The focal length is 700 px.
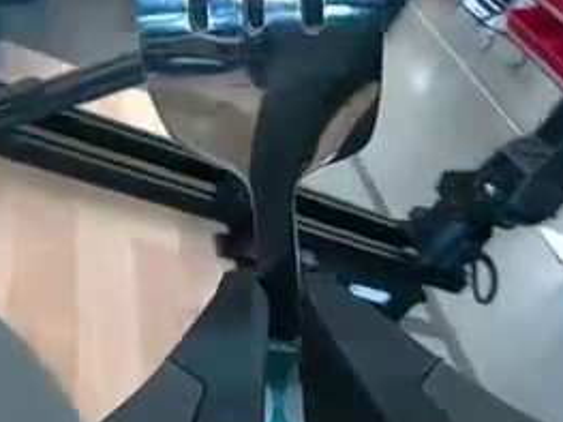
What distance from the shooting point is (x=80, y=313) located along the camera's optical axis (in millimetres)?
453

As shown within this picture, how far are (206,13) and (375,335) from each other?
1.84 inches

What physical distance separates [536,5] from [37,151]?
3.951 m

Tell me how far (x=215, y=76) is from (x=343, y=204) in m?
0.641

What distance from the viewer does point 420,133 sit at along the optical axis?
132.61 inches

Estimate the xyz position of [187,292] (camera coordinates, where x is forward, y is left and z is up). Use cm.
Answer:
(52.7, 7.3, -6.2)

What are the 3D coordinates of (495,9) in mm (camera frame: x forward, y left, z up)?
(4110, -1239, 1176)

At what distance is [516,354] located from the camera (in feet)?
8.050

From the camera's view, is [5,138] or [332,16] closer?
[332,16]

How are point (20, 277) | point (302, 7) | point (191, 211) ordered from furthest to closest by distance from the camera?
1. point (191, 211)
2. point (20, 277)
3. point (302, 7)

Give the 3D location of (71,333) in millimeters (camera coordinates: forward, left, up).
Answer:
(436, 134, -78)

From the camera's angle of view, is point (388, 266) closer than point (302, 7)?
No

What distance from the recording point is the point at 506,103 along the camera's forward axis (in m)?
4.113

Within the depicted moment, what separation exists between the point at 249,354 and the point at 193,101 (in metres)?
0.039

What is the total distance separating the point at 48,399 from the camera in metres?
0.391

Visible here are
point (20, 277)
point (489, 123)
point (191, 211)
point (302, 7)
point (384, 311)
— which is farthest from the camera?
point (489, 123)

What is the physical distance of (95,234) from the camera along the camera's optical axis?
519 mm

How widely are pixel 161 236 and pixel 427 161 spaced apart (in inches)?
106.21

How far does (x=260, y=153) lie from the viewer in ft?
0.327

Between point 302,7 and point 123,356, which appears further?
point 123,356

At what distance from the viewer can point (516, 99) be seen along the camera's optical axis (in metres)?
4.050

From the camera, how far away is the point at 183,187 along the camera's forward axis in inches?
23.39
